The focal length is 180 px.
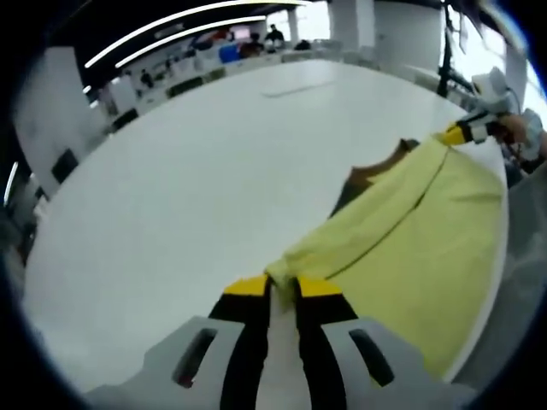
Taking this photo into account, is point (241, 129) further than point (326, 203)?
Yes

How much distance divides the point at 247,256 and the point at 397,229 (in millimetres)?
135

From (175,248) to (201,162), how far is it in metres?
0.141

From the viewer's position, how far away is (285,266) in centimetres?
11.8

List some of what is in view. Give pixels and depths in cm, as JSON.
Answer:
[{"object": "yellow garment", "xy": [402, 227], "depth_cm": 13.6}]

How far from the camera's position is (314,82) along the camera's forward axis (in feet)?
1.614

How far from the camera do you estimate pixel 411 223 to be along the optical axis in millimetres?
137

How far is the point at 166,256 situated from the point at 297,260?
13.4 centimetres

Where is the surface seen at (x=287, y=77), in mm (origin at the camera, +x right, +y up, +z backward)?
(28, 464, -574)

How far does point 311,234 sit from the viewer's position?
13.4 cm

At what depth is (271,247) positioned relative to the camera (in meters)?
0.153

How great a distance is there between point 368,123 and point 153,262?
38.2cm

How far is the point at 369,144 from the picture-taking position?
23.5 cm

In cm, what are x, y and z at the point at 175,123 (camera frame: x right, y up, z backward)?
(-28.5, 20.9, -40.5)

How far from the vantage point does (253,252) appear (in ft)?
0.496

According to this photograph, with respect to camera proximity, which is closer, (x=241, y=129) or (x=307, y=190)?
(x=307, y=190)

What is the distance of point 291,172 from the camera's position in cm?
21.1

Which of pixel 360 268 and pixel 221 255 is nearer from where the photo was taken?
pixel 360 268
